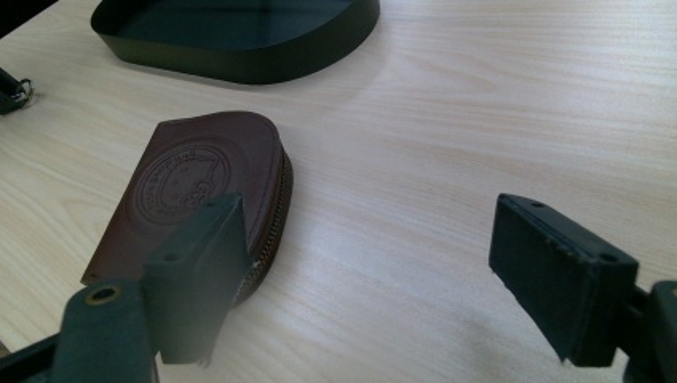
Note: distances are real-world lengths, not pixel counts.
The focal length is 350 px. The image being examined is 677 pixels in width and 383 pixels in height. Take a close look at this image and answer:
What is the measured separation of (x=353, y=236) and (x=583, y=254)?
10.9 cm

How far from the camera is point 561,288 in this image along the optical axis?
71 millimetres

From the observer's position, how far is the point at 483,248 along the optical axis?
0.150 metres

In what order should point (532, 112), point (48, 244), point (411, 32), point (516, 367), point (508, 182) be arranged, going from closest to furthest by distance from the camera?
point (516, 367) < point (508, 182) < point (532, 112) < point (48, 244) < point (411, 32)

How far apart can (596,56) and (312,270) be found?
0.199m

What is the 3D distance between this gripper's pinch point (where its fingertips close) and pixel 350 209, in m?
0.064

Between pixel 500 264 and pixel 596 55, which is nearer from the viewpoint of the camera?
pixel 500 264

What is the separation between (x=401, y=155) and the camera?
18.9 cm

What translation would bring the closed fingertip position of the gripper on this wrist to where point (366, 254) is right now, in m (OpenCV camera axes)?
(0.004, 0.023, 0.048)

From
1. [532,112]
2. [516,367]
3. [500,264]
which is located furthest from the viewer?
[532,112]

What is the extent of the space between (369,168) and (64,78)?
336 mm

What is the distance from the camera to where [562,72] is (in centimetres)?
19.6

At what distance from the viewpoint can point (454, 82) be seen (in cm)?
21.1

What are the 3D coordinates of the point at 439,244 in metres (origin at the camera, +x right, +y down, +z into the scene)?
(0.046, 0.024, 0.155)

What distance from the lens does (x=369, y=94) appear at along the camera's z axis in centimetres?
22.2

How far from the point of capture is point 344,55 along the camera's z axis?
0.250 metres

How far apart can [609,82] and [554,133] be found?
4.7 centimetres

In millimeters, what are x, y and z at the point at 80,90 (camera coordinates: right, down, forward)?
(-236, -93, 315)

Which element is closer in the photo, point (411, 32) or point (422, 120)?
point (422, 120)

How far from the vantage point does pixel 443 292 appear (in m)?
0.143

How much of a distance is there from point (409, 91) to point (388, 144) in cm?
4.4

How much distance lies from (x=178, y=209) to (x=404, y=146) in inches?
4.77

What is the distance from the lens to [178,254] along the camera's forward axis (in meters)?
0.068

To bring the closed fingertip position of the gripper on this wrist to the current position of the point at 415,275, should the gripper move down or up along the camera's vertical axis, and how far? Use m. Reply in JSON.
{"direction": "down", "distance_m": 0.030}

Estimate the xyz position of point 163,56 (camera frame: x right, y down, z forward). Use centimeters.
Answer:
(-14.2, -11.0, 28.2)

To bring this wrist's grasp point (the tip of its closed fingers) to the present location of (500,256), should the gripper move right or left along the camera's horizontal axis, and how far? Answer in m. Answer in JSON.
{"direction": "right", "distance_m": 0.036}

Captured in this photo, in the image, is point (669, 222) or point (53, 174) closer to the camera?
point (669, 222)
